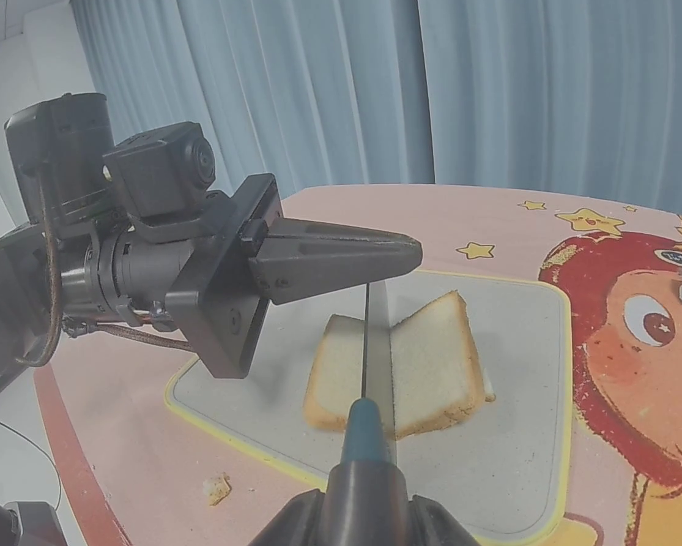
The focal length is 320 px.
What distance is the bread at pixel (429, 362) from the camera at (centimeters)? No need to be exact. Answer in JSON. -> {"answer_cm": 16}
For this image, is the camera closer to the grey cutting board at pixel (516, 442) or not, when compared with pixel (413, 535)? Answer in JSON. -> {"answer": false}
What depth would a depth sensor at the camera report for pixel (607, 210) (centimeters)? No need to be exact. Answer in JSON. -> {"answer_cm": 33}
